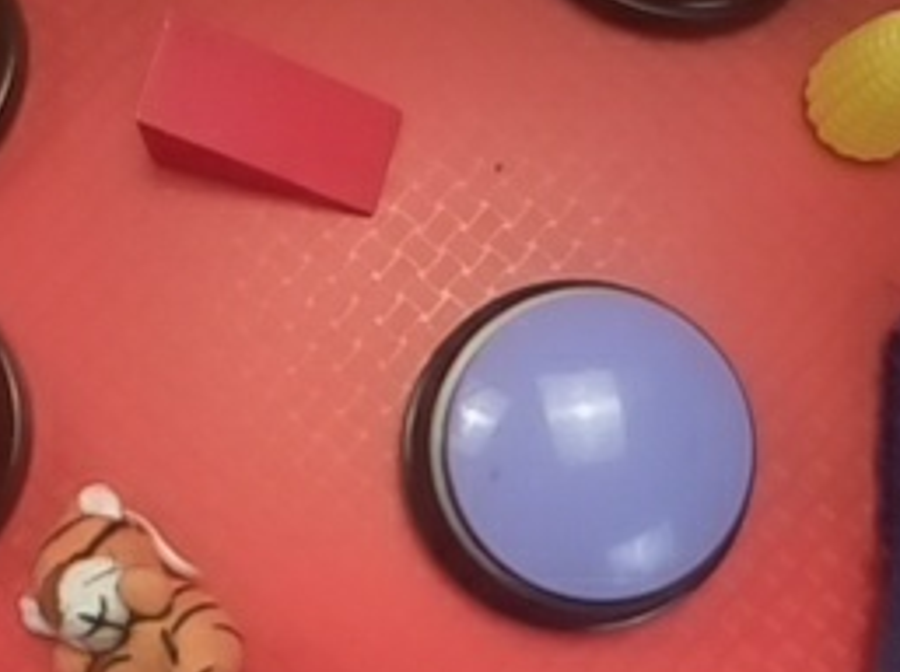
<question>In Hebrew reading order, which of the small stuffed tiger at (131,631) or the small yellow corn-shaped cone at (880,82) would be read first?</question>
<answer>the small yellow corn-shaped cone</answer>
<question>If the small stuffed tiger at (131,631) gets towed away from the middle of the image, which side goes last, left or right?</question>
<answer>right</answer>
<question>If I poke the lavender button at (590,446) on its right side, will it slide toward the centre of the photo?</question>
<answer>yes</answer>
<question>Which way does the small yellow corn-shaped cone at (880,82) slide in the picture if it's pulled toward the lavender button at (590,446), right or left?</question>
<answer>left</answer>
